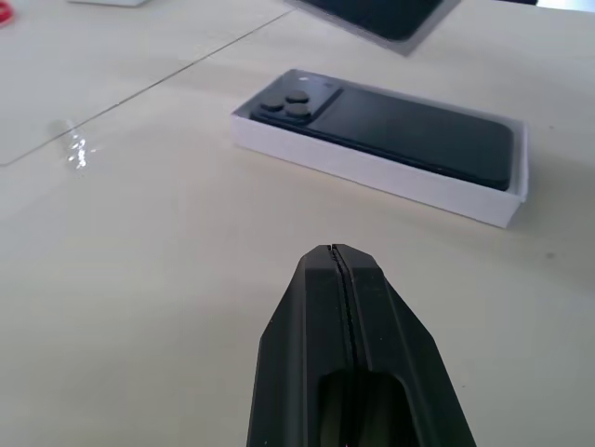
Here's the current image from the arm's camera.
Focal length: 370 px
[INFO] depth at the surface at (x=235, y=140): 0.238m
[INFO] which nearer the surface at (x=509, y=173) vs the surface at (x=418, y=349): The surface at (x=418, y=349)
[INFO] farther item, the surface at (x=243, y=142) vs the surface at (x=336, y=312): The surface at (x=243, y=142)
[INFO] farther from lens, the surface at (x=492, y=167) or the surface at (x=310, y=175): The surface at (x=310, y=175)
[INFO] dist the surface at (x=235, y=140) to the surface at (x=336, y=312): 0.192m
